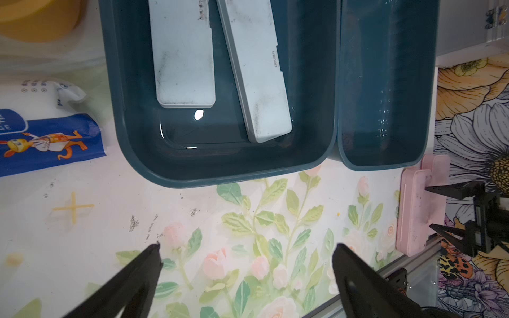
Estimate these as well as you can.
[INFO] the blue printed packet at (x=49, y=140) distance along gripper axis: 89 millimetres
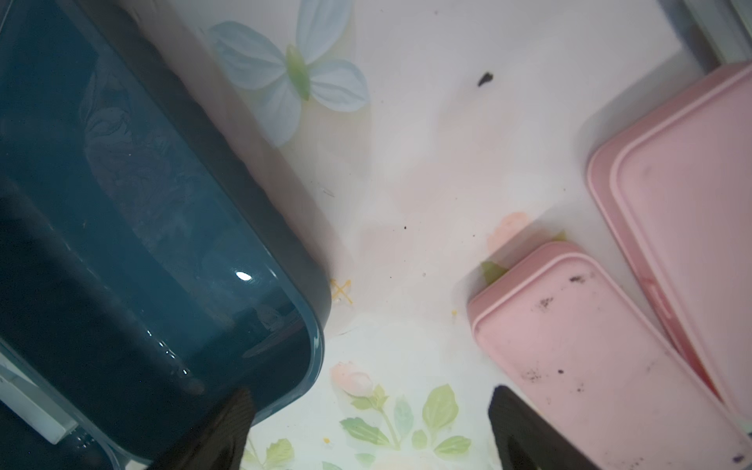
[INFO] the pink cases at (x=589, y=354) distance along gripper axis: 65 millimetres
